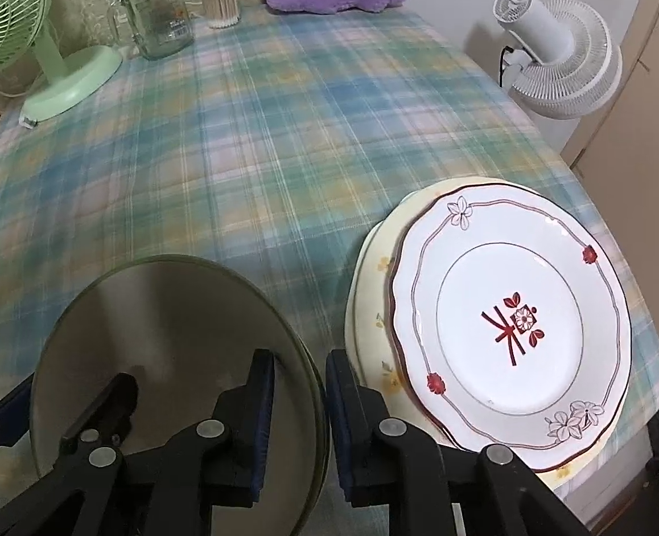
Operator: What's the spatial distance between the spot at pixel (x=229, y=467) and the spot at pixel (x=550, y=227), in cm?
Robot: Estimated: 24.1 cm.
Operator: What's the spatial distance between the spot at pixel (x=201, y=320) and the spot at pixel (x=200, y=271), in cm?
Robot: Estimated: 2.4 cm.
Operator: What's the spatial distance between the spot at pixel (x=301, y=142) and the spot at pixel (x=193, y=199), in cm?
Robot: Estimated: 10.6 cm.
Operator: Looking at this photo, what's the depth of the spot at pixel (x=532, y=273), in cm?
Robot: 21.5 cm.
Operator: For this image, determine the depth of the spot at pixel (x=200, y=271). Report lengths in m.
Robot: The camera is 0.135 m from the spot at pixel (x=200, y=271).
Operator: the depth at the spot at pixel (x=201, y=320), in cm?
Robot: It's roughly 14.5 cm from the lens.
